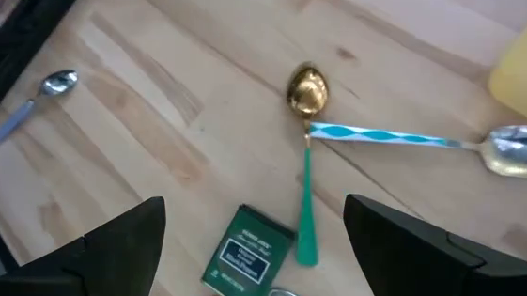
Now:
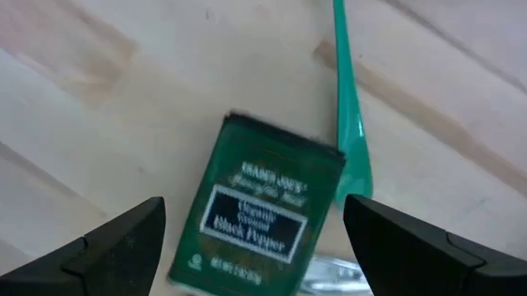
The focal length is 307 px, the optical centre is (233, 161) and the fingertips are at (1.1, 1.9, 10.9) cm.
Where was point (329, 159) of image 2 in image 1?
[284, 235]
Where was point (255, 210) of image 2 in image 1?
[247, 253]
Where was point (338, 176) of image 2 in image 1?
[289, 245]
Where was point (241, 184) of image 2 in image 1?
[242, 239]
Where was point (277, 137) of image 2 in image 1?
[261, 220]
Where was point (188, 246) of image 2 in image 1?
[212, 265]
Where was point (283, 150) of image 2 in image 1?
[262, 227]
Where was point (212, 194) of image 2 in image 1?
[228, 241]
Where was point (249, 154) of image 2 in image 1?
[247, 226]
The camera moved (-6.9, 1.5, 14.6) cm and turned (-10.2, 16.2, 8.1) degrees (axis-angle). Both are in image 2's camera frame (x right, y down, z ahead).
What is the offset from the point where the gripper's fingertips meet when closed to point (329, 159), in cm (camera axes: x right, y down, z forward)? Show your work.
Same point in image 1: (284, 235)
Lens distortion: small
Corrected for the turn = (284, 235) rotated by (10.2, -16.2, -8.1) degrees = (202, 177)
Shift in x = 202 - 329 = -127 px
Pixels from centre = 202 - 233 = -31 px
Depth = (focal length × move right - pixels from centre × move ahead) / shift = (307 × (-6.9) - (-31) × 14.6) / (-127) = (-2118.3 - (-452.6)) / (-127) = -1665.7 / (-127) = 13.1 cm
Right of the camera = (x - centre x) × depth / focal length = (329 - 233) × 13.1 / 307 = 4.1 cm
Down from the camera = (y - centre y) × depth / focal length = (159 - 161) × 13.1 / 307 = -0.1 cm
Offset = (right, down, depth) - fingertips = (4.1, -0.1, 13.1) - (1.1, 1.9, 10.9) = (3.0, -2.0, 2.2) cm
Between the fingers? no
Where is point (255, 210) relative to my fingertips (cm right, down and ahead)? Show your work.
Same point in image 1: (247, 253)
Lens distortion: small
Corrected for the turn = (247, 253) rotated by (10.2, -16.2, -8.1) degrees = (169, 200)
Shift in x = 169 - 255 = -86 px
Pixels from centre = 169 - 233 = -64 px
Depth = (focal length × move right - pixels from centre × move ahead) / shift = (307 × (-6.9) - (-64) × 14.6) / (-86) = (-2118.3 - (-934.4)) / (-86) = -1183.9 / (-86) = 13.8 cm
Right of the camera = (x - centre x) × depth / focal length = (255 - 233) × 13.8 / 307 = 1.0 cm
Down from the camera = (y - centre y) × depth / focal length = (210 - 161) × 13.8 / 307 = 2.2 cm
Offset = (right, down, depth) - fingertips = (1.0, 2.2, 13.8) - (1.1, 1.9, 10.9) = (-0.1, 0.3, 2.9) cm
Between the fingers? no
